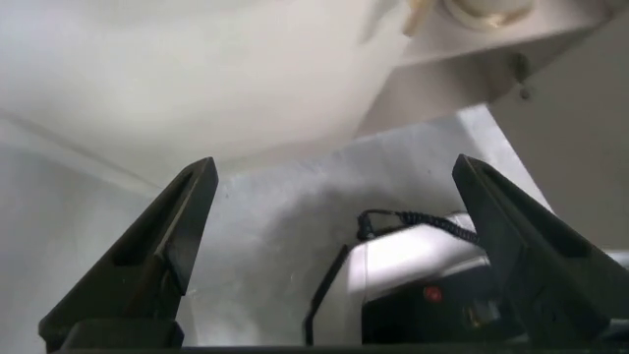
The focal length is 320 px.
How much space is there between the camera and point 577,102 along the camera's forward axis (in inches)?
23.96

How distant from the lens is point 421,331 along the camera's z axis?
0.540 metres

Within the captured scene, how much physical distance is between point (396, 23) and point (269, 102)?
0.536 ft

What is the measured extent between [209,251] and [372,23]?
2.133 ft

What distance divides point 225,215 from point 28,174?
46.8 cm

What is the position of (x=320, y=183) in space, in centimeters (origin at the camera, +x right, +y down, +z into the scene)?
(2.0, 0.6, 83.0)

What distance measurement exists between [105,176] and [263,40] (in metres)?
0.323

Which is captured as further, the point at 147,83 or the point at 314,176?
the point at 314,176

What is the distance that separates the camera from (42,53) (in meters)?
0.209

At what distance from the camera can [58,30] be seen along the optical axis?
196 millimetres

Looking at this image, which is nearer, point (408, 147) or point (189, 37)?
point (189, 37)

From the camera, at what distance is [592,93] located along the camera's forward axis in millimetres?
579

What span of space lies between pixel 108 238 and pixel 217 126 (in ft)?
0.762

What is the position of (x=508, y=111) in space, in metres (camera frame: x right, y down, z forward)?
(0.467, -0.165, 0.763)

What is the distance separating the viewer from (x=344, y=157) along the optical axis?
0.849 metres

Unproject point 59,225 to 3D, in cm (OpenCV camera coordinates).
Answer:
(-29.1, 5.1, 36.6)

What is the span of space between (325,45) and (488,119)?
0.790 m

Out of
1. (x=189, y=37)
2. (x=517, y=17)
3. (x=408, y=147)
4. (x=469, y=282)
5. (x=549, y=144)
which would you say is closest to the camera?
(x=189, y=37)

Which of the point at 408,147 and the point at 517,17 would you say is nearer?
the point at 517,17

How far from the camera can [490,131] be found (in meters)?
0.912

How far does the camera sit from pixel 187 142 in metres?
0.417

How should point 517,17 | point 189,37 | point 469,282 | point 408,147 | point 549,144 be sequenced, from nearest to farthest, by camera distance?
point 189,37 → point 517,17 → point 469,282 → point 549,144 → point 408,147

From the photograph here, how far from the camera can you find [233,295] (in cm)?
76.8
